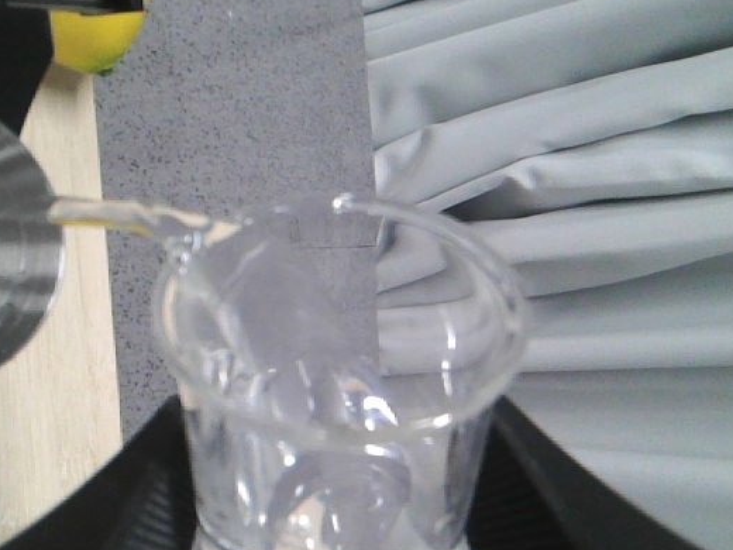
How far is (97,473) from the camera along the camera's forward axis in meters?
0.088

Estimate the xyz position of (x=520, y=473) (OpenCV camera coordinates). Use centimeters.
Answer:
(2.0, 2.5, 9.1)

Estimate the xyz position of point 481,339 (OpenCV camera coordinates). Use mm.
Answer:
(26, 14, 158)

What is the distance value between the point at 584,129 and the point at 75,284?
376 millimetres

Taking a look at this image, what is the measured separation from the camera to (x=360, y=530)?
8.7 centimetres

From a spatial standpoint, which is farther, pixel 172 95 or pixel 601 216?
pixel 601 216

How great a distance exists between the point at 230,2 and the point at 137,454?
40.8 cm

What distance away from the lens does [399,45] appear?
60.5cm

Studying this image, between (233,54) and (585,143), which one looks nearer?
(233,54)

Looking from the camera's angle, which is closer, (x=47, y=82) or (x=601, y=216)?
(x=47, y=82)

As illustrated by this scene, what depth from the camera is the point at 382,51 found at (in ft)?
2.011

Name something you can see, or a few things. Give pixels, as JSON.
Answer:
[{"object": "tilted glass beaker", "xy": [341, 399]}]

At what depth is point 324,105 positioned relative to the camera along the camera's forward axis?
1.783 feet

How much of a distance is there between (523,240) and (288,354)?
45.3 cm

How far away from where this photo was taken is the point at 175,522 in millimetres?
95

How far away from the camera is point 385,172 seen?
0.619 m

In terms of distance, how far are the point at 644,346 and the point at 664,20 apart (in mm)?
234

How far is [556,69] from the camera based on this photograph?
0.553 metres
